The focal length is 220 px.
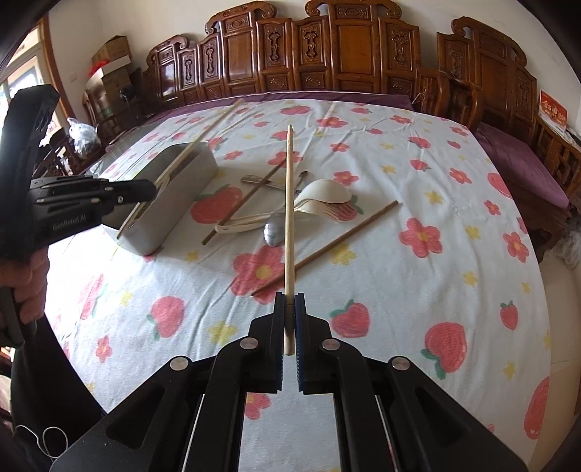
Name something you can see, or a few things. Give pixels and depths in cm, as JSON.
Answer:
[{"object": "white ladle", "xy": [325, 191], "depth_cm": 25.7}, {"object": "cream plastic fork", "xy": [319, 211], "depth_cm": 24.6}, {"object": "grey tray", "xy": [174, 214], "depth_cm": 28.4}, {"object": "metal spoon", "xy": [273, 231], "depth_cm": 24.6}, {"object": "white cloth", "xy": [399, 291], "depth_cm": 19.2}]

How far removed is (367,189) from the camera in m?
0.283

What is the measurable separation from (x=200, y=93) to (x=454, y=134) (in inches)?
62.44

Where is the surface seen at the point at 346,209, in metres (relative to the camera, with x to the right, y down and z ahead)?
(0.069, -0.042, 0.261)

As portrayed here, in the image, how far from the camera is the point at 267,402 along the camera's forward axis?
0.484 feet

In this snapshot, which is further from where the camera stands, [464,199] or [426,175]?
[426,175]

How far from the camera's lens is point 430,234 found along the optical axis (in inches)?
8.87

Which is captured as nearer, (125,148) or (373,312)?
(373,312)

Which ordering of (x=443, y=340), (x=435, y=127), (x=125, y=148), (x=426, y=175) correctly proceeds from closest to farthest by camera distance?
1. (x=443, y=340)
2. (x=426, y=175)
3. (x=435, y=127)
4. (x=125, y=148)

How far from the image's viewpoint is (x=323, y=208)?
24.9cm

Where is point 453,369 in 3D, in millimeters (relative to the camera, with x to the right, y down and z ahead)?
(145, 110, 134)

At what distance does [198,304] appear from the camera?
8.31 inches

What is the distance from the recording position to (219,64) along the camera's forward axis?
3.522ft

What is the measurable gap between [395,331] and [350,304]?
0.161 feet

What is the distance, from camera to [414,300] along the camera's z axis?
18.3 centimetres

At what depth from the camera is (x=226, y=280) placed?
0.225m

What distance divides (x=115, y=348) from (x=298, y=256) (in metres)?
0.245

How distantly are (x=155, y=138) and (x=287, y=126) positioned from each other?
476 mm
